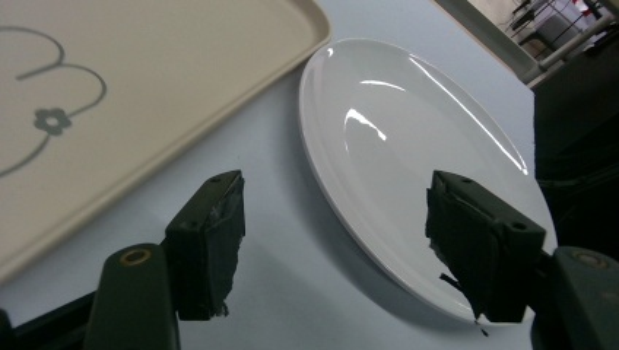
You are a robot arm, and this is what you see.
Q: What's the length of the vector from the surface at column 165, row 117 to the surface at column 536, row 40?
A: 128.6 inches
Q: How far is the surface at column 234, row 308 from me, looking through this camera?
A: 4.7 inches
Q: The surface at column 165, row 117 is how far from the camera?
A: 5.6 inches
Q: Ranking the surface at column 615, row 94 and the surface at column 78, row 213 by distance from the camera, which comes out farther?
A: the surface at column 615, row 94
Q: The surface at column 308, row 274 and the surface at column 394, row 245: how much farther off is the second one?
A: 1.0 inches
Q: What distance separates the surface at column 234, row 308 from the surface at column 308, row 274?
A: 1.4 inches
